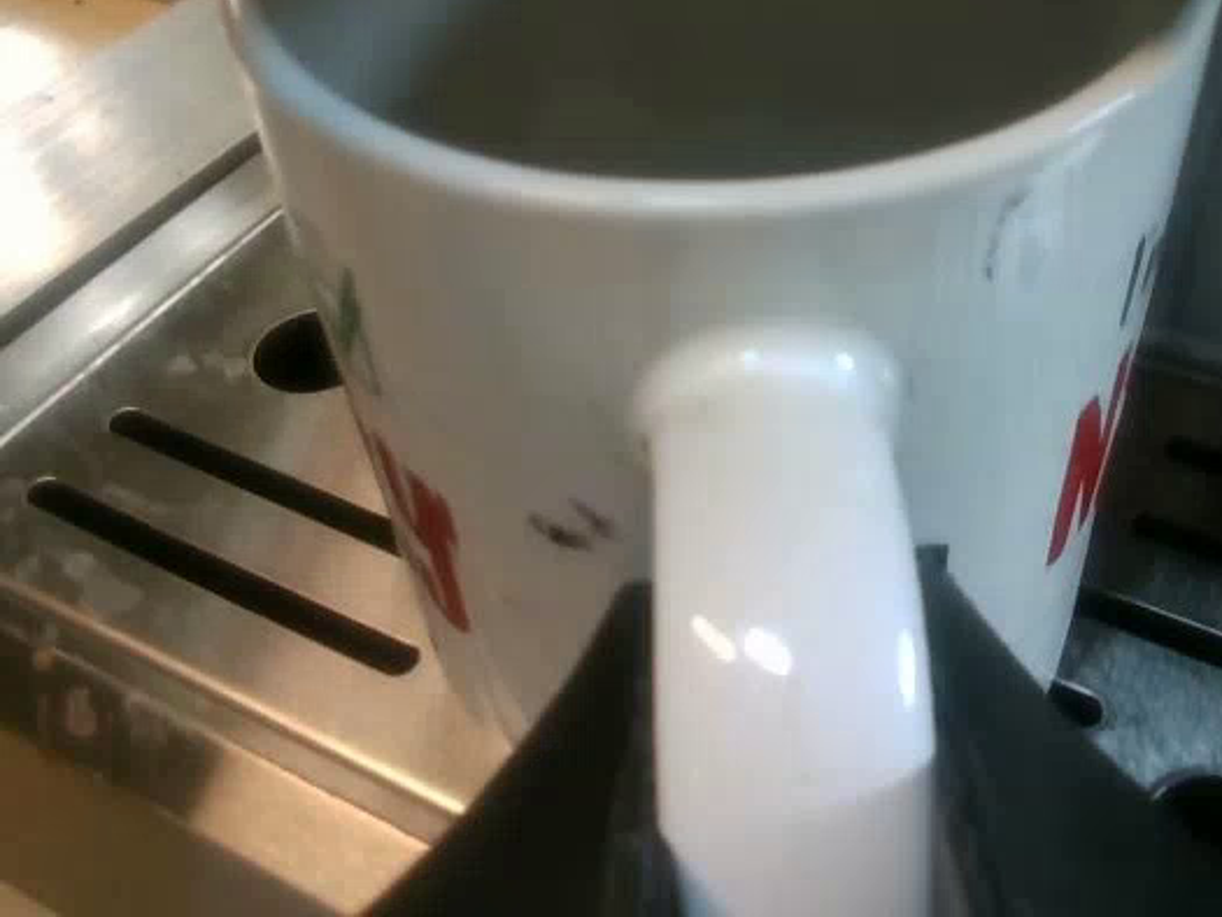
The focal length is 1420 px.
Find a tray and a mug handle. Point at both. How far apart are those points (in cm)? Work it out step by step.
Tray: pixel (187, 522), depth ≈ 20.3 cm
Mug handle: pixel (780, 569), depth ≈ 9.1 cm
Gap in the image plane ≈ 8.3 cm
Depth gap = 20.3 - 9.1 = 11.2 cm
Straight-line distance = sqrt(gap in the image plane^2 + depth gap^2) = sqrt(8.3^2 + 11.2^2) = 13.9 cm
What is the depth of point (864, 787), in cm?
8.3
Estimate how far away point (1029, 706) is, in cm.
8.3
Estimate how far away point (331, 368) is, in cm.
23.1
